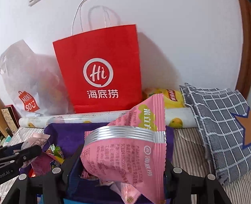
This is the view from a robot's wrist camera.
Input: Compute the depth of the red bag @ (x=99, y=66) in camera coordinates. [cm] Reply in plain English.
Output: Relative to the camera, the red bag @ (x=99, y=66) sits at a depth of 30.5 cm.
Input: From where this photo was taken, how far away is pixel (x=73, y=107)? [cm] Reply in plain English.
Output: The camera is separated from pixel (x=73, y=107) by 42.9 cm.
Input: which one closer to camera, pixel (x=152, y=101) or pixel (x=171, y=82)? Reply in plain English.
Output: In the depth comparison of pixel (x=152, y=101) and pixel (x=171, y=82), the closer one is pixel (x=152, y=101).
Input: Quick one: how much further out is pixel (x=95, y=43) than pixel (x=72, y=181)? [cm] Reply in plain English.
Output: Relative to pixel (x=72, y=181), pixel (x=95, y=43) is further back by 20.8 cm.
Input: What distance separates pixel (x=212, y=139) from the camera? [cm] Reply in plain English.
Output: In camera coordinates, pixel (x=212, y=139) has a depth of 21.1 cm.
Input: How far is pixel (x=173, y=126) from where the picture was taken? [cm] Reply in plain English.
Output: In camera coordinates, pixel (x=173, y=126) has a depth of 31.0 cm.
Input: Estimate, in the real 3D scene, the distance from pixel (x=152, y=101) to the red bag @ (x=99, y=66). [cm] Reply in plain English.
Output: The estimated distance from the red bag @ (x=99, y=66) to pixel (x=152, y=101) is 24.9 cm.
